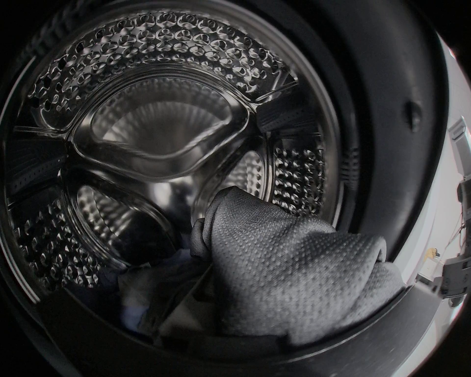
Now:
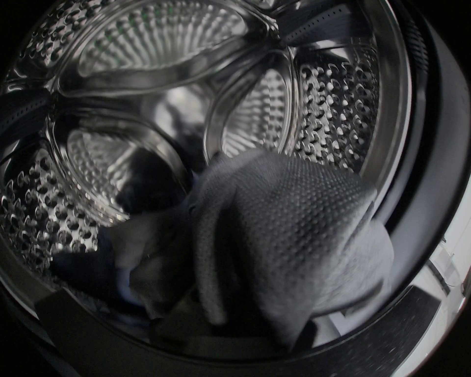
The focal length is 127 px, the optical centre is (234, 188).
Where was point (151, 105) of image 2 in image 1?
[151, 185]
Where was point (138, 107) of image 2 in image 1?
[141, 186]
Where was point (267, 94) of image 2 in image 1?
[245, 169]
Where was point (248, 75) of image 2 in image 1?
[228, 159]
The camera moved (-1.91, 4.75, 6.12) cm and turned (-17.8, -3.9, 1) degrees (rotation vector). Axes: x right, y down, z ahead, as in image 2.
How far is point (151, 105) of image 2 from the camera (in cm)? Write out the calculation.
Match in image 1: (151, 185)
Lens distortion: too large to triangulate
Depth by eye ≈ 13.1 cm
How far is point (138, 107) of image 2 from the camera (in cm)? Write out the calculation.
Match in image 1: (141, 186)
Lens distortion: too large to triangulate
Depth by eye ≈ 12.6 cm
